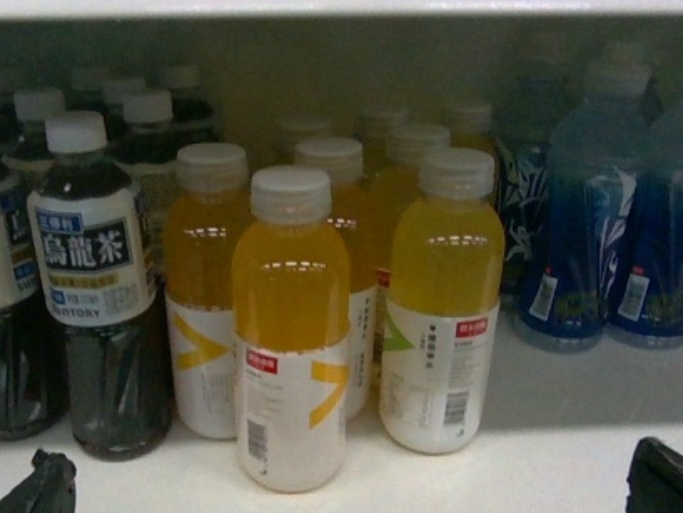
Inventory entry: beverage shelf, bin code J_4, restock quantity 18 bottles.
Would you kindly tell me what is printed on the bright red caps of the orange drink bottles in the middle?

The caps on those orange drink bottles are actually white, not red.

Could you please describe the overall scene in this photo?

The photo shows a white shelf stocked with several kinds of bottled drinks. Dark tea bottles stand on the left, orange and yellow drinks with white caps are in the middle, and blue bottles are on the right. Dark gripper tips are visible at the bottom corners.

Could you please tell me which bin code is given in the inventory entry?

The bin code given in the entry is J_4.

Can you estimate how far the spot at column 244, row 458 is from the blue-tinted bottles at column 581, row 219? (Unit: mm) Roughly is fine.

297 mm

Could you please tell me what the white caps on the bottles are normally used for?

Sealing the bottles

